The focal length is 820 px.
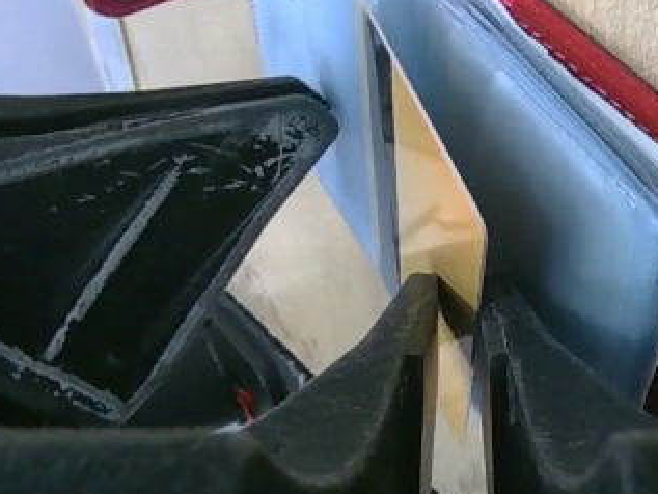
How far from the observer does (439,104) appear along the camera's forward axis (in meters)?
0.139

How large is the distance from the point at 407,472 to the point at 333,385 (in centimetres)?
1.3

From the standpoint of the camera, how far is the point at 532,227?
0.125m

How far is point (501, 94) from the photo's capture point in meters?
0.120

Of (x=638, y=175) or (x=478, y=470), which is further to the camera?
(x=478, y=470)

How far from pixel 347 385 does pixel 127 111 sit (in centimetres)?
11.7

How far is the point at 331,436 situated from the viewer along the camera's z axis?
7.8 cm

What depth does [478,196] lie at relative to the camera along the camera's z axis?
0.138m

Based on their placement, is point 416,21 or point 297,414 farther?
point 416,21

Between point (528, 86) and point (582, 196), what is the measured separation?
18 mm

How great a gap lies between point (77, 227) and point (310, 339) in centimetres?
18.7

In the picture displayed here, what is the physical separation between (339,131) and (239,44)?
0.104m

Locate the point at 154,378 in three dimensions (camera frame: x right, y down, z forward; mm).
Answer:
(-38, 29, 194)

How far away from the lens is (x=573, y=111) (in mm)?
109

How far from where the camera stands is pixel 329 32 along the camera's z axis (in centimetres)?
16.9

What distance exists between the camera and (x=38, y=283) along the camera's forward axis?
0.181 m

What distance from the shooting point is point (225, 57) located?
0.301 meters

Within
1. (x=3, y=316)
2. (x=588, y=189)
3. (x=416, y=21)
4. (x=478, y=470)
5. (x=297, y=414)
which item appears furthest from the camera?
(x=478, y=470)

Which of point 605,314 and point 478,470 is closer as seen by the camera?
point 605,314

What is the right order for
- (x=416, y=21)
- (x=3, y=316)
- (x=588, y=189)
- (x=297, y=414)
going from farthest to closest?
(x=3, y=316) > (x=416, y=21) > (x=588, y=189) > (x=297, y=414)

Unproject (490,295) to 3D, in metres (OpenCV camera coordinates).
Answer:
(0.026, 0.008, 0.130)

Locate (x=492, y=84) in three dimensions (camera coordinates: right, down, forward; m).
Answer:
(0.025, -0.025, 0.121)
